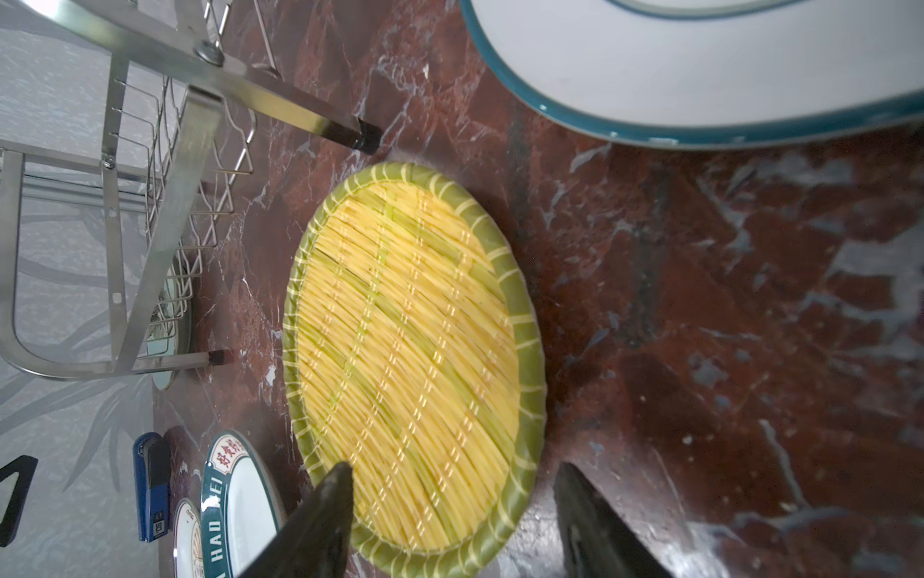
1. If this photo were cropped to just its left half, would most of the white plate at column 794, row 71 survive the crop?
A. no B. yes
A.
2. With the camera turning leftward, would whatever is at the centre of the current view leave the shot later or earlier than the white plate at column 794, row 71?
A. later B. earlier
A.
